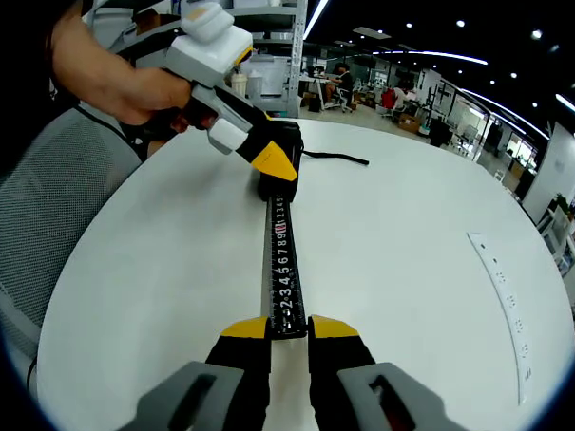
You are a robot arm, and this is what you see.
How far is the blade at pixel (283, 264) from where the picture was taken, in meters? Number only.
0.153
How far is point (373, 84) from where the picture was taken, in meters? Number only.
4.552
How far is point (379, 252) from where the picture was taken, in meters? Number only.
0.190
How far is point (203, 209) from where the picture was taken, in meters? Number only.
0.223
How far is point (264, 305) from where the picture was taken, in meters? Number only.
0.145
